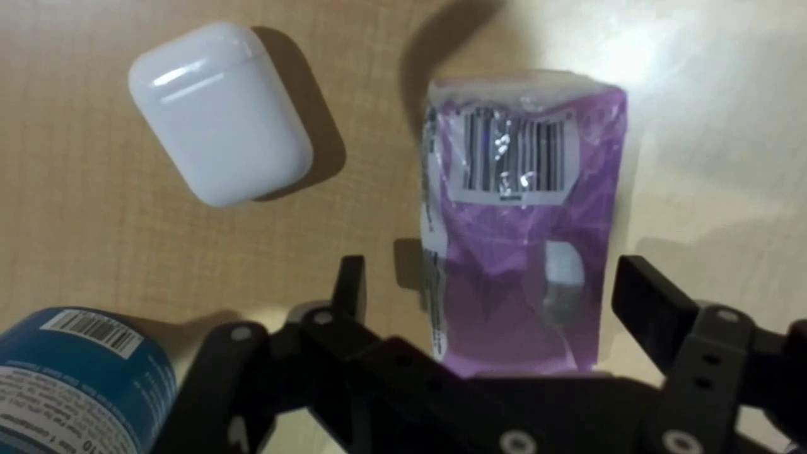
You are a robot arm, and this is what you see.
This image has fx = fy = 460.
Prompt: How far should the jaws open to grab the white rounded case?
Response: ~4.3 cm.

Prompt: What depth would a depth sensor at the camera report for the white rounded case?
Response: ~14.4 cm.

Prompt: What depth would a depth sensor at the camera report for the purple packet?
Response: ~15.3 cm.

